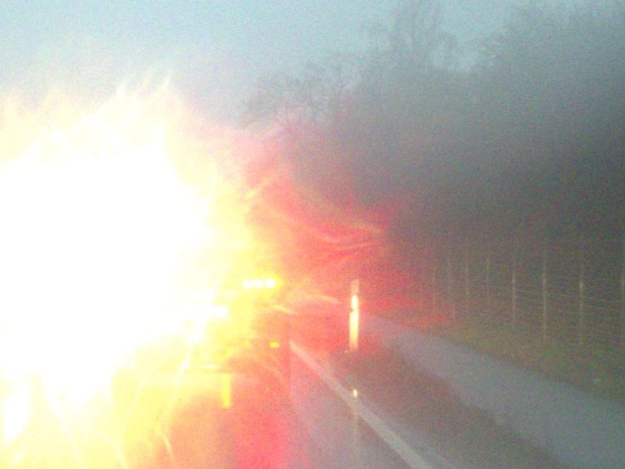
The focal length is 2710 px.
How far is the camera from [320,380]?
83.5ft

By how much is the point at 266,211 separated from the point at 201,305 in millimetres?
1079

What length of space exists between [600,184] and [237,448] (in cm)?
2355

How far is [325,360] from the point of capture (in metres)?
25.5

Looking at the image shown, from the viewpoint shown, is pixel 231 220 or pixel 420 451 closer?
pixel 420 451

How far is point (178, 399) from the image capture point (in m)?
25.5

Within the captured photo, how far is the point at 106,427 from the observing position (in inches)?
997

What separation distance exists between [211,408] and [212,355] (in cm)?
55

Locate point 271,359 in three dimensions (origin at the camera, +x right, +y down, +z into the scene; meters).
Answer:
(-0.38, 1.16, 25.36)

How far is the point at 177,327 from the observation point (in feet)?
83.2

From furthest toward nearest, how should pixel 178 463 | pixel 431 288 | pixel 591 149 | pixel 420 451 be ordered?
pixel 591 149 → pixel 431 288 → pixel 178 463 → pixel 420 451

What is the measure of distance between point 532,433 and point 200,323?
557 centimetres

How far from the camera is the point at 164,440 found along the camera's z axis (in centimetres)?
2536

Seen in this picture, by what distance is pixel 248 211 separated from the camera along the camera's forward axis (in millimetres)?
25483

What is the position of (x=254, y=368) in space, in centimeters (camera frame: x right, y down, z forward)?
(-54, 125, 2539)

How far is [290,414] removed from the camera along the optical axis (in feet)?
83.3

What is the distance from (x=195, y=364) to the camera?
25.5 m

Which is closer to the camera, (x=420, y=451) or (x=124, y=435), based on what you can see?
(x=420, y=451)

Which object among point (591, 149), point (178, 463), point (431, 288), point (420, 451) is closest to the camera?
point (420, 451)

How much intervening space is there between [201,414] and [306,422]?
0.99 metres

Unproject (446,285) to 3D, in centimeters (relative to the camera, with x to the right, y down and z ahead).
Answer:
(197, 75, 3989)

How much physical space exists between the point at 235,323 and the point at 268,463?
1330mm
